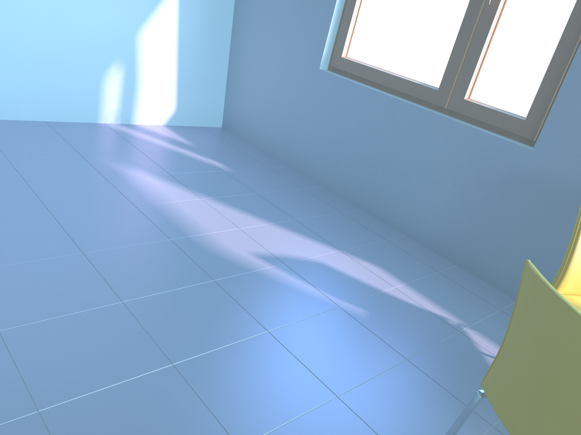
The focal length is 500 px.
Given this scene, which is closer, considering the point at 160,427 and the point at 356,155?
the point at 160,427

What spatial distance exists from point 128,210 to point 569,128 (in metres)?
2.06

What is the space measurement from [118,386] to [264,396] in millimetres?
421

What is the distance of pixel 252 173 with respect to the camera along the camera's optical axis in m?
3.30

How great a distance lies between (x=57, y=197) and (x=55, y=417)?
4.37 ft

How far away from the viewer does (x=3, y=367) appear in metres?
1.38

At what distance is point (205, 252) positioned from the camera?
2.22 metres

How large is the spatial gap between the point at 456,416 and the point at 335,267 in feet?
3.00

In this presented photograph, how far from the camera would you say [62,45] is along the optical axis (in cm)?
313

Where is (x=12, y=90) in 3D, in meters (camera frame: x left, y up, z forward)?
(1.70, 0.77, 3.07)

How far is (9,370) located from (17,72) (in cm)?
228

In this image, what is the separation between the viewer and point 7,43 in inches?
116

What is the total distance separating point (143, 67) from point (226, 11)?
2.64 feet

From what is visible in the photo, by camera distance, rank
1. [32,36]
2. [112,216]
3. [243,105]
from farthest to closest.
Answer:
[243,105], [32,36], [112,216]

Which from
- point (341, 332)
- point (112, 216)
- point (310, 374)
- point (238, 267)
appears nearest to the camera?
point (310, 374)

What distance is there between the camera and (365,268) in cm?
244

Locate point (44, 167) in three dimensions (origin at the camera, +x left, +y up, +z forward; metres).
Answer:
(1.28, 0.26, 2.62)

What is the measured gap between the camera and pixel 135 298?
180cm

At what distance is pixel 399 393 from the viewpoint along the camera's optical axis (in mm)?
1676

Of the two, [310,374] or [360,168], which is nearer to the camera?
[310,374]

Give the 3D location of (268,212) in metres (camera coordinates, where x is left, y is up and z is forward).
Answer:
(0.12, 0.03, 2.79)

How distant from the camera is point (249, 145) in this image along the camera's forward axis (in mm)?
3851
